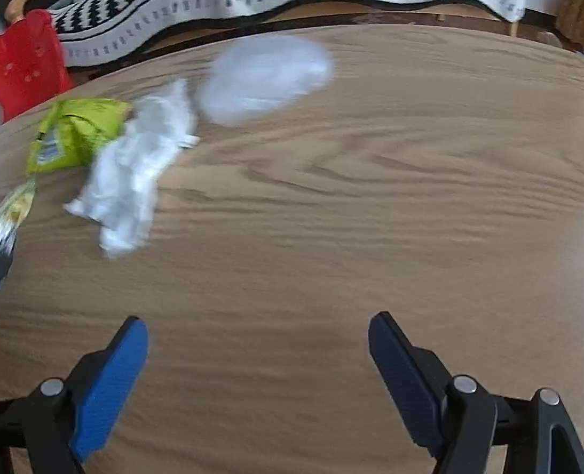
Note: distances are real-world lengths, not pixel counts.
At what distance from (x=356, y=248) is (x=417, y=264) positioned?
30 millimetres

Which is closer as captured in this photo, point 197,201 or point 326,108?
point 197,201

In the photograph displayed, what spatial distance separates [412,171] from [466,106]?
8.6cm

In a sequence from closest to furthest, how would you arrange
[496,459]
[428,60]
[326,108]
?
[496,459] < [326,108] < [428,60]

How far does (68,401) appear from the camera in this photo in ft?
0.197

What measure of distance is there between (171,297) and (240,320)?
1.51 inches

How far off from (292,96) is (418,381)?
0.515 ft

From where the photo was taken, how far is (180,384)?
0.127 m

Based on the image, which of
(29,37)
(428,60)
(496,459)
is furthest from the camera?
(29,37)

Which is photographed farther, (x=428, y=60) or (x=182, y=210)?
(x=428, y=60)

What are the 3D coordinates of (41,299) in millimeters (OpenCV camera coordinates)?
(-155, 41, 158)

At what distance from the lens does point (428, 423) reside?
6.5cm

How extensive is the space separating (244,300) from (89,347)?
87mm

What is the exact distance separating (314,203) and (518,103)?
192mm

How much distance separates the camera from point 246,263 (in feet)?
0.511

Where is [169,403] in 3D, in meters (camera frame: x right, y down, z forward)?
(-0.052, 0.073, 0.122)

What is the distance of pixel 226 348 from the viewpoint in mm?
134

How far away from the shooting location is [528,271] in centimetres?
13.2

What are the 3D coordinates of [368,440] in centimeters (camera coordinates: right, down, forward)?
(3.1, 7.8, 10.7)

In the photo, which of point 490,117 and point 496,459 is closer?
point 496,459

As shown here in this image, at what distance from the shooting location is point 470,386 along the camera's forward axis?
70 mm

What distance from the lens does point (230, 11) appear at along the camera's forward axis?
67.8 centimetres

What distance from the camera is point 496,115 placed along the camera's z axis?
0.191 metres
